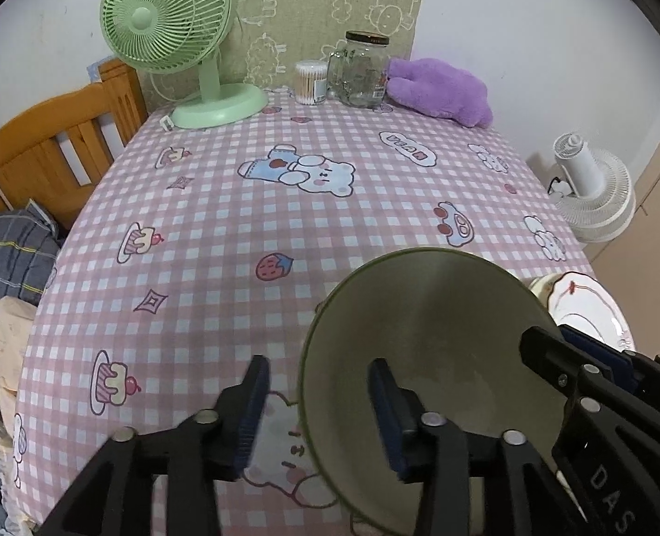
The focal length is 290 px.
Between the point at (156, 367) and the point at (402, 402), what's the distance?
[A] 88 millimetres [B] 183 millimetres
[B] 183 millimetres
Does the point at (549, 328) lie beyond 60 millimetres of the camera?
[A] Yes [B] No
[A] Yes
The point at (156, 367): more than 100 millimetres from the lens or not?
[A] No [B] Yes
[B] Yes
